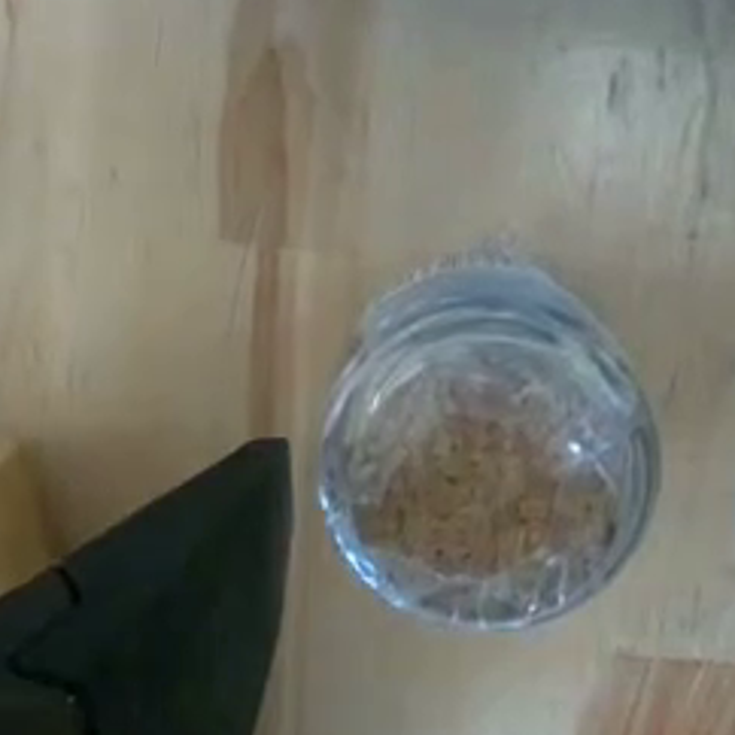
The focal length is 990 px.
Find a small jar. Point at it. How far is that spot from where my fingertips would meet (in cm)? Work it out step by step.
Where the fingertips would meet: pixel (522, 484), depth ≈ 11.0 cm
Small jar: pixel (490, 447), depth ≈ 9.0 cm
Forward = object depth − fingertip depth = 9.0 − 11.0 = -2.0 cm
Right of the fingertips ≈ -0.5 cm
Down from the fingertips ≈ -0.7 cm
Distance = √(forward² + right² + down²) = √((-2.0)² + (-0.5)² + (-0.7)²) = 2.2 cm
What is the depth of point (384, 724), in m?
0.170
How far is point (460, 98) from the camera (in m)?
0.152
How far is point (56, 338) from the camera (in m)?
0.160
